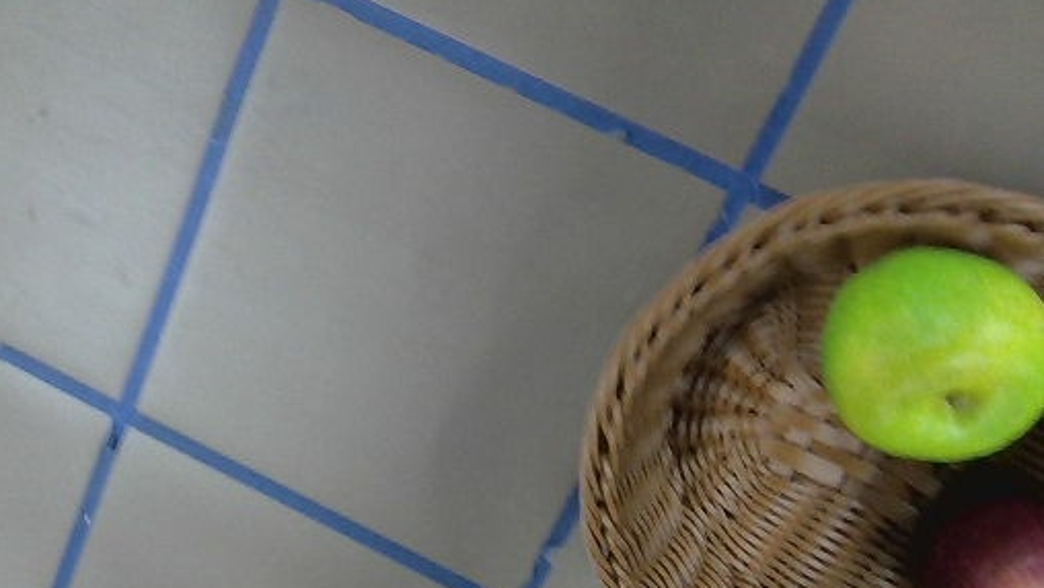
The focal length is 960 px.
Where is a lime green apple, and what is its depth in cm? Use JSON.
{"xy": [942, 360], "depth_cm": 35.1}
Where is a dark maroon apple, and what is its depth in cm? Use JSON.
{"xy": [997, 580], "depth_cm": 38.6}
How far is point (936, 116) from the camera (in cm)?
41.4
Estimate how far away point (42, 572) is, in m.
0.562
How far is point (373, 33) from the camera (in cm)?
45.1
